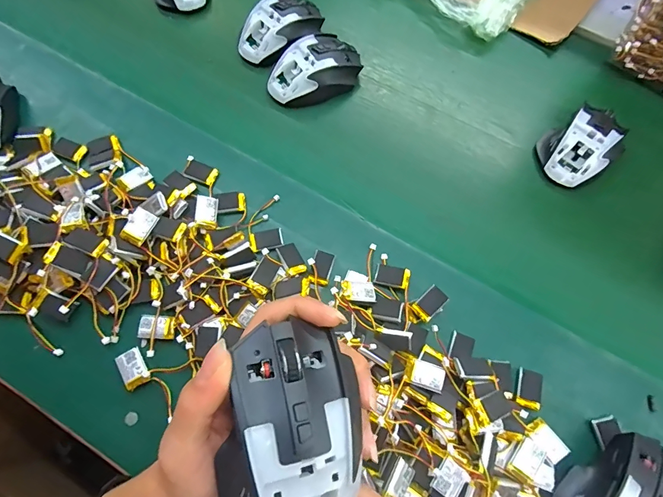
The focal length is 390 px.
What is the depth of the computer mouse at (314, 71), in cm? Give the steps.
Endpoints: (271, 70), (361, 70)
Real size: about 10.6 cm
Apparent size = 361 - 271 = 90 px
Distance = focal length * real size / apparent size = 390 * 10.6 / 90 = 45.9 cm
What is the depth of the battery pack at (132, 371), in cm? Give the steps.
Endpoints: (124, 352), (140, 385)
Real size: about 3.2 cm
Apparent size = sqrt((140 - 124)^2 + (385 - 352)^2) = 37 px
Distance = focal length * real size / apparent size = 390 * 3.2 / 37 = 33.7 cm
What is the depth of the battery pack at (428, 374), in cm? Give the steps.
Endpoints: (407, 369), (444, 381)
Real size: about 3.1 cm
Apparent size = sqrt((444 - 407)^2 + (381 - 369)^2) = 39 px
Distance = focal length * real size / apparent size = 390 * 3.1 / 39 = 31.0 cm
